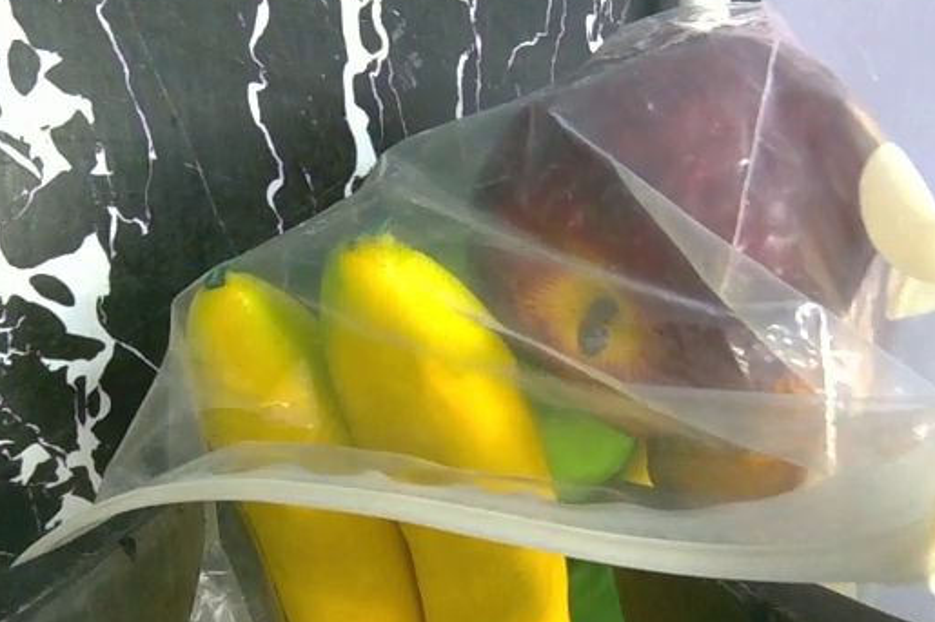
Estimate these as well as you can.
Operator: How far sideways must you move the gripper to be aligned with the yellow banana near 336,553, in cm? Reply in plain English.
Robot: Should be 1.2 cm to the left.
